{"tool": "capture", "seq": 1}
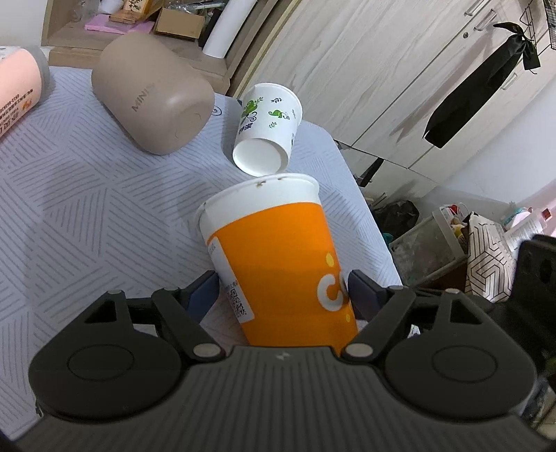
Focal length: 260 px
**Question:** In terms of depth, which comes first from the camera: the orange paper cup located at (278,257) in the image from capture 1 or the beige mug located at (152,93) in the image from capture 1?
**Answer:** The orange paper cup

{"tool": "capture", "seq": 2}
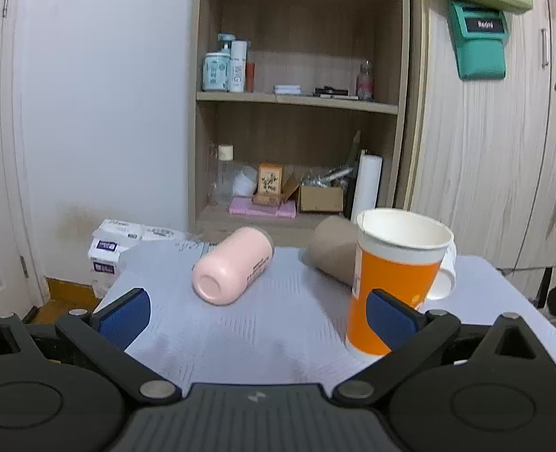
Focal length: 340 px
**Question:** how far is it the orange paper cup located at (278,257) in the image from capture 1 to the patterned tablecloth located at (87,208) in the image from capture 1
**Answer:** 5.3 in

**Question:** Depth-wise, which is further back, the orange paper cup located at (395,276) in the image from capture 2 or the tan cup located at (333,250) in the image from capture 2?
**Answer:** The tan cup

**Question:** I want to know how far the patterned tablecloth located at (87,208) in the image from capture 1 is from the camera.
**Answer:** 5.5 in

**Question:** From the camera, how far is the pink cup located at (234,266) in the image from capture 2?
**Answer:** 14.2 in

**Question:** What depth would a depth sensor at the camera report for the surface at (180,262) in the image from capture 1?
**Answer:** 6.4 in

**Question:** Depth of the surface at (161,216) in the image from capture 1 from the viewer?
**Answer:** 6.8 in

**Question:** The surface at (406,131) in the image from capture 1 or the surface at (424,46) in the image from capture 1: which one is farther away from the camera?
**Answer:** The surface at (406,131) in the image from capture 1

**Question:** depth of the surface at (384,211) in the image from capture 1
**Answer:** 46.2 in

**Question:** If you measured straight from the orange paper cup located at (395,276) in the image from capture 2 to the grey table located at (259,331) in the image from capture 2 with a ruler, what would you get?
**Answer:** 6.0 in

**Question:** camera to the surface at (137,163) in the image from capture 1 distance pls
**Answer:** 7.2 in

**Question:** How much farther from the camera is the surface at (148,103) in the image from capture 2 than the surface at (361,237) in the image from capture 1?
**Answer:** 29.1 in

